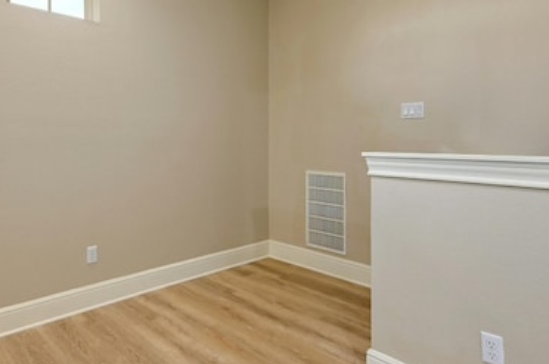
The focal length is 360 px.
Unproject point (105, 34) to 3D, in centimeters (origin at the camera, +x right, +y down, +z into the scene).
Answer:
(-123, -108, 236)

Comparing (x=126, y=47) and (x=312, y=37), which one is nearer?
(x=126, y=47)

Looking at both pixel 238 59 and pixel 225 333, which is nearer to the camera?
pixel 225 333

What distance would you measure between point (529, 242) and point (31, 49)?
8.86 feet

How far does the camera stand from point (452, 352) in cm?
170

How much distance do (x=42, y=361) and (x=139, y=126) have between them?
1616 mm

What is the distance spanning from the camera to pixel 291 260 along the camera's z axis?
12.2ft

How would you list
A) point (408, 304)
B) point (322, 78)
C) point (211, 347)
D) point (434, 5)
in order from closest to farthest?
1. point (408, 304)
2. point (211, 347)
3. point (434, 5)
4. point (322, 78)

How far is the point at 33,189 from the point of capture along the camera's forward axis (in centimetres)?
211

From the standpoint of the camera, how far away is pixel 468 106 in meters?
2.67

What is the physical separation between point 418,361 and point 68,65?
2.57 metres

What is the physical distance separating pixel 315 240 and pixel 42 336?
2294 millimetres

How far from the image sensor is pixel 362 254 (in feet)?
10.6

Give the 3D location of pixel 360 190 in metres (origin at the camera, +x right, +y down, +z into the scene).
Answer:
(0.69, 0.05, 3.20)

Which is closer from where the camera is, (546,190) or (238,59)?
(546,190)

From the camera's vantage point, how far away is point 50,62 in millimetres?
2101

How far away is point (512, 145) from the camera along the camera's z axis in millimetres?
2530

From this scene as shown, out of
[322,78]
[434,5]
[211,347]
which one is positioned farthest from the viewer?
[322,78]

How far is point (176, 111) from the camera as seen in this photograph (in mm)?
2908

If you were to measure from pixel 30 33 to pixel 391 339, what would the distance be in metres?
2.65

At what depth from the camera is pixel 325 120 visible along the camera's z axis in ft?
11.0

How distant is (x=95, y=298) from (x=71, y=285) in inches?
8.0

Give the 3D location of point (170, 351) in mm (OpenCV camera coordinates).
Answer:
(-602, 934, 2052)
